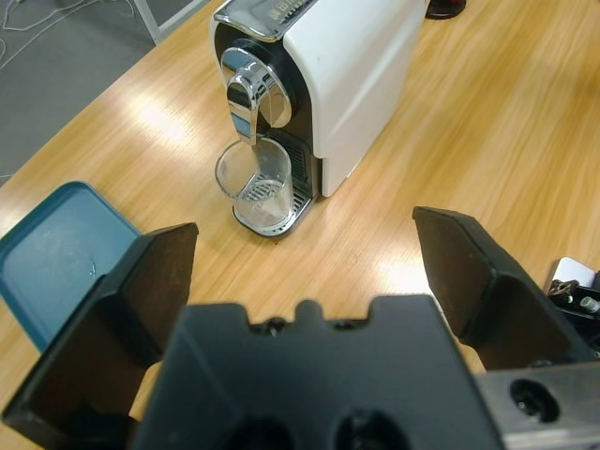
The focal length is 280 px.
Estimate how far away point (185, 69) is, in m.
0.459
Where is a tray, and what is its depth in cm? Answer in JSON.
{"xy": [55, 248], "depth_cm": 35.9}
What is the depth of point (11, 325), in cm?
32.9
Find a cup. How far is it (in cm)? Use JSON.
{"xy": [254, 178], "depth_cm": 35.0}
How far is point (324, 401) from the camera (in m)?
0.043
